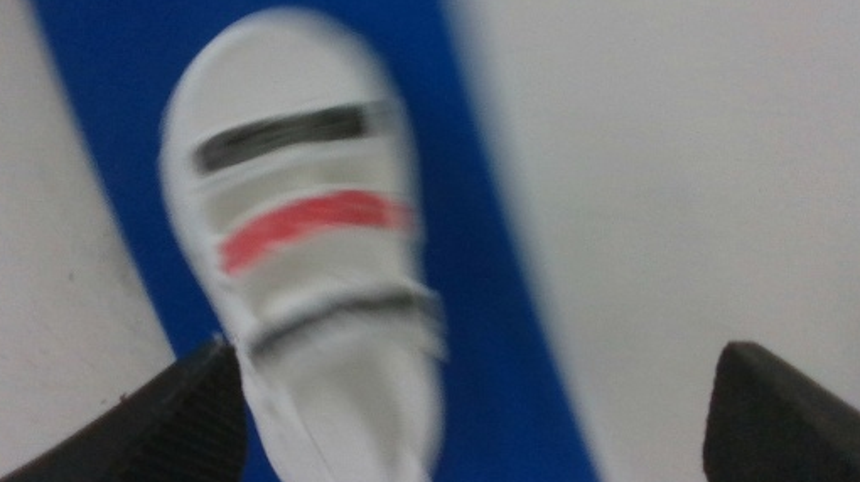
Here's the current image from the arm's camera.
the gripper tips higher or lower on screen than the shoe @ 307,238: Lower.
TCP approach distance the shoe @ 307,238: 0.042 m.
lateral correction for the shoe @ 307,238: Left.
